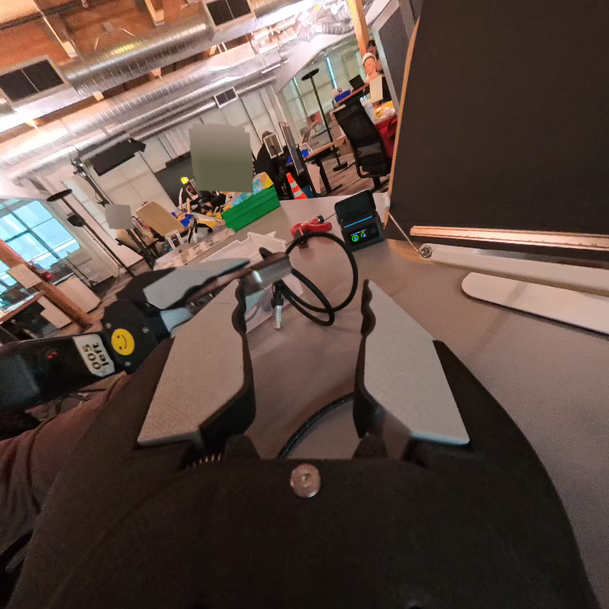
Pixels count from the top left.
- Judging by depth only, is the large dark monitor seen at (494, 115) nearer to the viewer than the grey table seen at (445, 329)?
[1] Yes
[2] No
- [1]
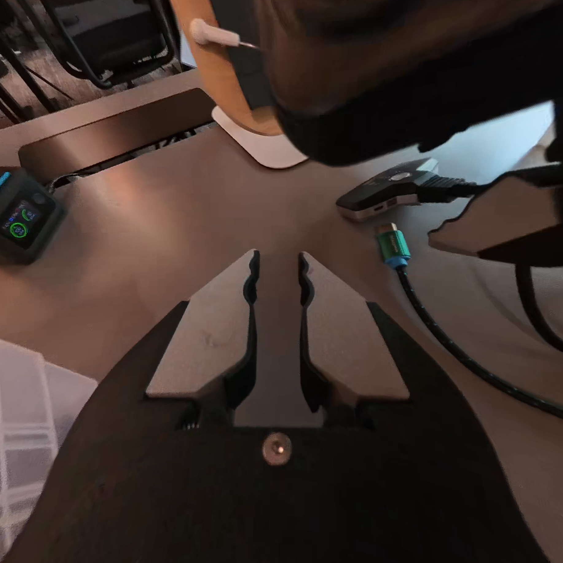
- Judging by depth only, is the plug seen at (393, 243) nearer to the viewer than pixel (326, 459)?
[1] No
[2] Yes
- [1]
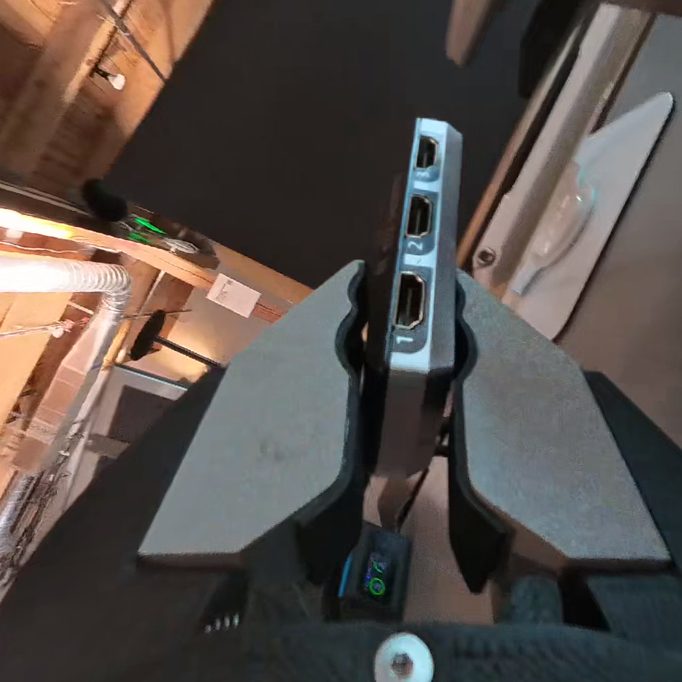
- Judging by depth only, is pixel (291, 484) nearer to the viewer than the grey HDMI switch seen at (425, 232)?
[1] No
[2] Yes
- [2]
